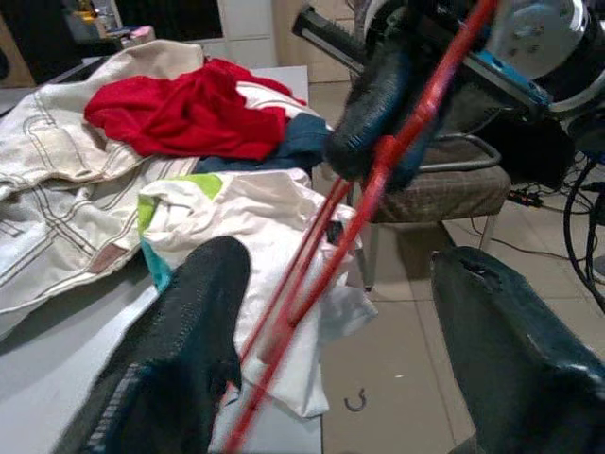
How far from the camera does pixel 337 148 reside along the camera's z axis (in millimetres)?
116

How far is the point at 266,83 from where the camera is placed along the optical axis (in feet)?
2.42

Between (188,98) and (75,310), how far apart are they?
28.8 centimetres

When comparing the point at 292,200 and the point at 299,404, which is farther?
the point at 292,200

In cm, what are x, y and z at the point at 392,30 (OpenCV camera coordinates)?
(3.4, -7.8, 14.9)

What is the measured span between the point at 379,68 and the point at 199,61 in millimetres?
628

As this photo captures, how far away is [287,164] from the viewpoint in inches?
19.94

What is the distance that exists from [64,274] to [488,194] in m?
0.94

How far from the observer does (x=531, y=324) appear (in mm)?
64

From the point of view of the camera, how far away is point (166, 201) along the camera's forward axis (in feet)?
1.26

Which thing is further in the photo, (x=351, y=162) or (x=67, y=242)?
(x=67, y=242)

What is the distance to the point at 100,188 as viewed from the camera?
446 mm

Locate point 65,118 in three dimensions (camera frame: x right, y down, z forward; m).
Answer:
(-0.324, -0.152, 0.517)

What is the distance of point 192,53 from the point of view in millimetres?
662

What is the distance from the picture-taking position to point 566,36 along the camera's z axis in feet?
0.65

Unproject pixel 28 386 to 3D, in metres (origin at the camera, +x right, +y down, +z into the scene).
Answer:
(-0.217, 0.122, 0.303)

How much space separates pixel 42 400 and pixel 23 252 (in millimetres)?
139

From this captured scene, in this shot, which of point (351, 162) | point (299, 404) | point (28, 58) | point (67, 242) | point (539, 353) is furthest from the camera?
point (28, 58)

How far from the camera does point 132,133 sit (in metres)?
0.47

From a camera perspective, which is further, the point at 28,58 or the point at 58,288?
the point at 28,58

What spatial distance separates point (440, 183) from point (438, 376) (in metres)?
0.53

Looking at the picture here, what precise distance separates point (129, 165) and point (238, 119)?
14.3 cm

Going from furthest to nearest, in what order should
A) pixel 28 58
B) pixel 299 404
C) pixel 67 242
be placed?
1. pixel 28 58
2. pixel 67 242
3. pixel 299 404
